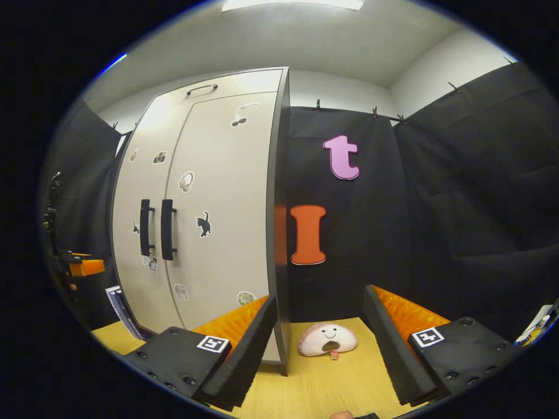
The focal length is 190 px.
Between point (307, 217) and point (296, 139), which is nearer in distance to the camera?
point (307, 217)

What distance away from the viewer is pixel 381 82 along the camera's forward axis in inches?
57.66

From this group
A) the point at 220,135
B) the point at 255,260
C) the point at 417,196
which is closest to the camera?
the point at 255,260

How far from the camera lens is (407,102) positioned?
1.20 m

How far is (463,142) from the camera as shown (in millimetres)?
457

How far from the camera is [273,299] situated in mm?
144

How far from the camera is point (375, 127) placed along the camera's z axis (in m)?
0.95

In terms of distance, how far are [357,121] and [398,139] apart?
308 millimetres

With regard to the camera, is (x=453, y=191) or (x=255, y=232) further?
(x=453, y=191)

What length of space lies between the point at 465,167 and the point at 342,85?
161.4cm

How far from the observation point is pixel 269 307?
0.13 metres

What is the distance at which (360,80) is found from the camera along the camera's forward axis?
1519 millimetres

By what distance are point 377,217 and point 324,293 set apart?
50.4 cm

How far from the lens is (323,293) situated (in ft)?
2.55

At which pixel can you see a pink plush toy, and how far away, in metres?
[327,340], 0.465 metres

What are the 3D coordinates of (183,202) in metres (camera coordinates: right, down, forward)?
(-0.223, -0.020, 0.383)

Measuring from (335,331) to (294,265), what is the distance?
381 mm

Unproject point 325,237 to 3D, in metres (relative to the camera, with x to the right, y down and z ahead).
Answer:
(0.212, 0.149, 0.823)
